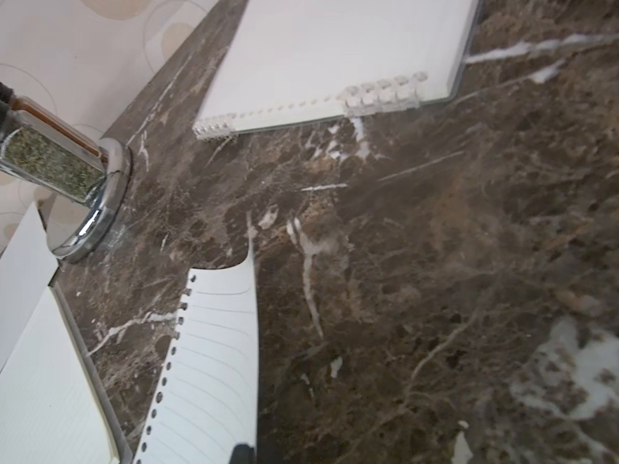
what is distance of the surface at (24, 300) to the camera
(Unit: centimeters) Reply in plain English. The camera is separated from the surface at (24, 300) by 40.0 centimeters.
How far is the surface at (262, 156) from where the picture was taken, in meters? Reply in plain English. The surface at (262, 156) appears at a camera distance of 0.251 meters.
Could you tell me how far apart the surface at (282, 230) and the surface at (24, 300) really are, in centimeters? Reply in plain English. From the surface at (282, 230) to the surface at (24, 300) it is 41.0 centimeters.
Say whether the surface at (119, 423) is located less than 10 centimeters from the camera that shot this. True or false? false
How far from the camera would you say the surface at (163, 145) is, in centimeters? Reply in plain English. From the viewpoint of this photo, the surface at (163, 145) is 34.4 centimeters away.
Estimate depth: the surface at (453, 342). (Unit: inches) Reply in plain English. The surface at (453, 342) appears at a camera distance of 5.6 inches.
